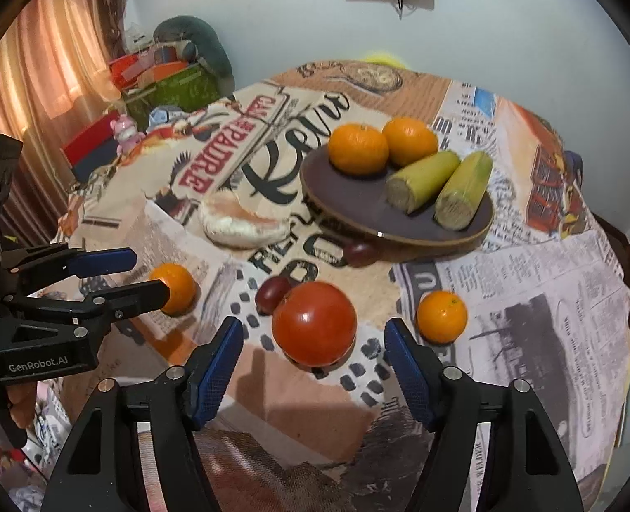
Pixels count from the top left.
Which one is more in the foreground, the spot at pixel column 417, row 288 or the spot at pixel column 254, row 476? the spot at pixel column 254, row 476
Which one is closer to the lens, the spot at pixel column 164, row 193 or the spot at pixel column 109, row 312, in this image? the spot at pixel column 109, row 312
Can you tell how far the spot at pixel column 259, row 302 is from the camera? Round it. 16 cm
Does the gap between the lens and the spot at pixel column 245, row 204 exceed 41 cm? Yes or no? no
what depth is the spot at pixel column 282, row 381 at
Round it. 14 cm
